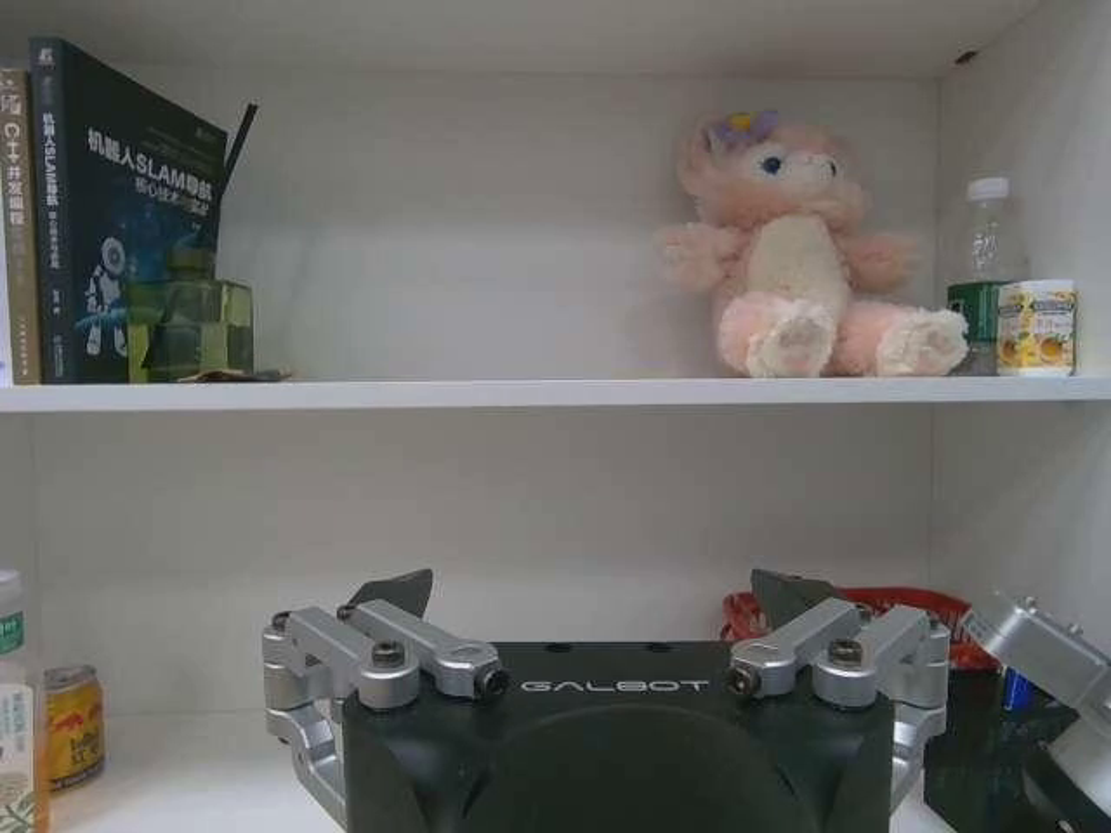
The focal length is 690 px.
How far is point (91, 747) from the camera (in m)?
0.591
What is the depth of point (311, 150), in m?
0.694
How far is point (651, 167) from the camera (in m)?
0.717
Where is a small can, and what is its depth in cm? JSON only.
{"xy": [75, 698], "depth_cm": 58.0}
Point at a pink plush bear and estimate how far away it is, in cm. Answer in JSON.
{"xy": [776, 247], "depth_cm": 61.8}
